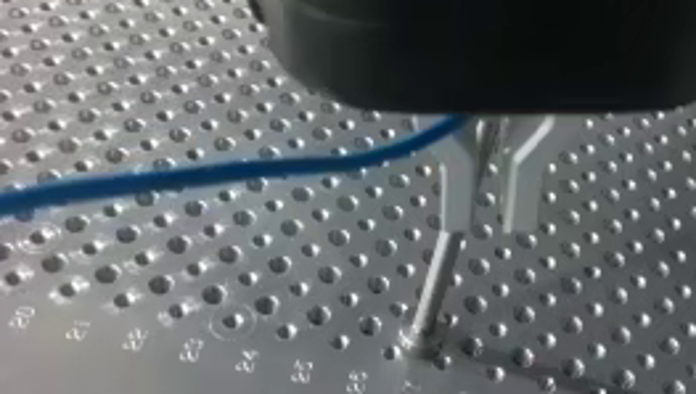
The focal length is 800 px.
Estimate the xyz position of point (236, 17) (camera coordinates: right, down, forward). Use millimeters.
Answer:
(-59, -97, 437)

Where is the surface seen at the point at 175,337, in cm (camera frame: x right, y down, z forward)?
(-6.1, 5.0, 29.8)

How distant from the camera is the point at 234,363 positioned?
0.961 ft

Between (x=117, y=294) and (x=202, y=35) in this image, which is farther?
(x=202, y=35)

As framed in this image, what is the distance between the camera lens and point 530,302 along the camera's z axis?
0.324 metres

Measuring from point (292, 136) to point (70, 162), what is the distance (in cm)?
9.4

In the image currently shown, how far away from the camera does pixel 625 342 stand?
316mm

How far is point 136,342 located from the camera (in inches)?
11.63

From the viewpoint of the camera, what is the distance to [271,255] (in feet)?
1.075

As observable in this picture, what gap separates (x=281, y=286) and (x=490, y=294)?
0.084 meters

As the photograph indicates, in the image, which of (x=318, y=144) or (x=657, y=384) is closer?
(x=657, y=384)

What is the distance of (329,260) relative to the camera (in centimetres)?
32.9

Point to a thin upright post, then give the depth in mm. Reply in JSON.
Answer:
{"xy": [432, 297], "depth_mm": 286}

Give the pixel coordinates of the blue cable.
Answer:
(149, 181)

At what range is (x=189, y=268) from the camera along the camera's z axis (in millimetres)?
320

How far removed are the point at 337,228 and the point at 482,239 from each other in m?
0.063

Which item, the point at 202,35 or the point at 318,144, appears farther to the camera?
the point at 202,35

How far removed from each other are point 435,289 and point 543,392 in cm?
6.1

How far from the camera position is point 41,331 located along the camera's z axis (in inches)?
11.61
